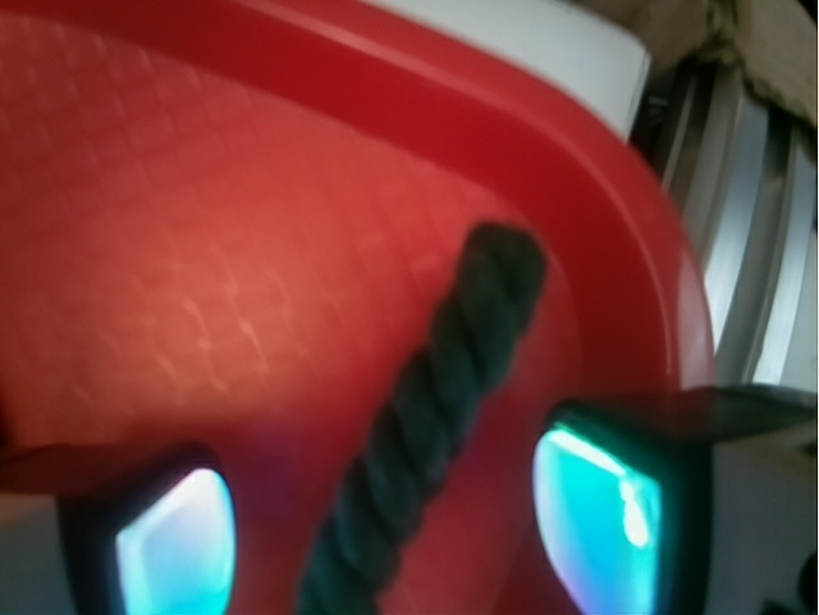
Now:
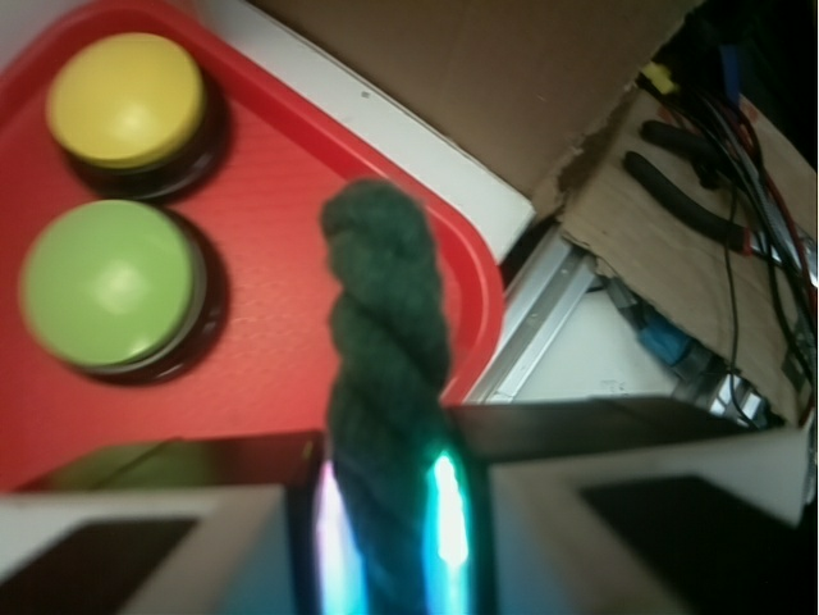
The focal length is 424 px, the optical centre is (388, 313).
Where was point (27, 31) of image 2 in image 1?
out of view
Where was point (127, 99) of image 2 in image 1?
out of view
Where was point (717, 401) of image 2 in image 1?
out of view
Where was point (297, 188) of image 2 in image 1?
[99, 126]
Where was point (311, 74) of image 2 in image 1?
out of view
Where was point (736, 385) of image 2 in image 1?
out of view
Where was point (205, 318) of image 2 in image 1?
out of view
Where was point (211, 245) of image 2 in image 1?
out of view
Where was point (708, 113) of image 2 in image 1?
out of view
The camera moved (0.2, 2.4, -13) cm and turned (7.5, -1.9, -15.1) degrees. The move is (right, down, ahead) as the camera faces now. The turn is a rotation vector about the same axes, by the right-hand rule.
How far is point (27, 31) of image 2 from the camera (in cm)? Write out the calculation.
Match in image 1: out of view, so can't triangulate
Depth by eye ≈ 22.9 cm
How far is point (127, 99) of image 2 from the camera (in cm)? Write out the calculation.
Match in image 1: out of view, so can't triangulate
Depth by eye ≈ 18.1 cm
